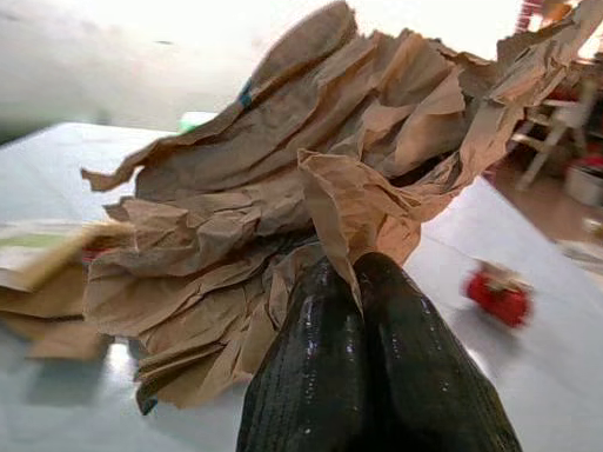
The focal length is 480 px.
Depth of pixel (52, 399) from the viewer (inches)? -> Approximately 10.3 inches.
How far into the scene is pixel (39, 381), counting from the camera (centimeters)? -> It's about 27.4 centimeters away.
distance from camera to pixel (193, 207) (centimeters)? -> Pixel (193, 207) sits about 14.8 centimeters away.
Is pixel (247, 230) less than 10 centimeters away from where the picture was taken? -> no
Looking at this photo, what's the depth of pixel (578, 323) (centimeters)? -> Pixel (578, 323) sits about 39.3 centimeters away.
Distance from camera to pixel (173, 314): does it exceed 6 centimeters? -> yes
